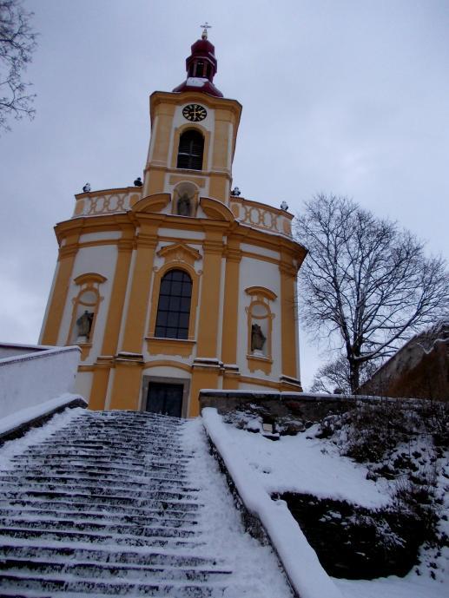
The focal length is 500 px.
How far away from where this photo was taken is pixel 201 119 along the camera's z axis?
21.6m

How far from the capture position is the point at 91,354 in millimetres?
16000

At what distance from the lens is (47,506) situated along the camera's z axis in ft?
16.3

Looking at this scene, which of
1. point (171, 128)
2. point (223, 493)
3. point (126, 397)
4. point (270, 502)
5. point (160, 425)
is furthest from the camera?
point (171, 128)

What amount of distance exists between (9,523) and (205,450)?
10.9ft

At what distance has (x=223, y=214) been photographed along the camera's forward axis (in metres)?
18.5

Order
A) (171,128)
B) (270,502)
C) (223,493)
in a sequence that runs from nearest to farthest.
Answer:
1. (270,502)
2. (223,493)
3. (171,128)

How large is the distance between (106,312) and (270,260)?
6330 mm

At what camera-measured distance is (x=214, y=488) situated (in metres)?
5.80

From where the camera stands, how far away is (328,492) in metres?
6.46

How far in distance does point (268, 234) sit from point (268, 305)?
9.49ft

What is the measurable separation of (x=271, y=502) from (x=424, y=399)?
4.73m

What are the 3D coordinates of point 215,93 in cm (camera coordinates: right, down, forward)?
(-42, -991, 2412)

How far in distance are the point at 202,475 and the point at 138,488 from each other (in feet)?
3.08

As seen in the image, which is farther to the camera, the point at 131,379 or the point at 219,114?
the point at 219,114

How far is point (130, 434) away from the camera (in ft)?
25.9

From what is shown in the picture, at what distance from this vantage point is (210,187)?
772 inches

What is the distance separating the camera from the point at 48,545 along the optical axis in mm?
4117

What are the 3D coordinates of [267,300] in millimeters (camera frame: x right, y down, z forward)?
(1562, 62, 18016)

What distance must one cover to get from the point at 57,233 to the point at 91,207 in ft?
5.52

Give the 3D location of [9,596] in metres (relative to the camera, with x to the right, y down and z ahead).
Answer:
(-1.47, 2.05, 3.44)

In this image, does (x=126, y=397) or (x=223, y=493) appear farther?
(x=126, y=397)

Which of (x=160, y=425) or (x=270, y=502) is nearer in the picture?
(x=270, y=502)
